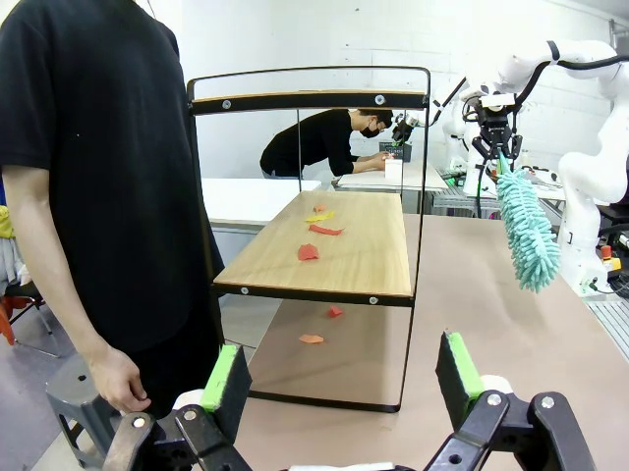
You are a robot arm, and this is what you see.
Depth comparison of pixel (257, 374) and pixel (402, 163): the farther is pixel (402, 163).
The camera is separated from pixel (231, 44) by 243 centimetres.
From where the picture was taken, pixel (262, 359) is about 47 centimetres away.
Between pixel (23, 330) and pixel (139, 427), the one more in the foreground is pixel (139, 427).
The camera sees pixel (99, 164) at a depth of 42 centimetres.
The 3D distance between pixel (402, 163) and pixel (231, 44) comes to 162 centimetres.
Pixel (262, 359) and pixel (23, 330) are 227 centimetres apart.
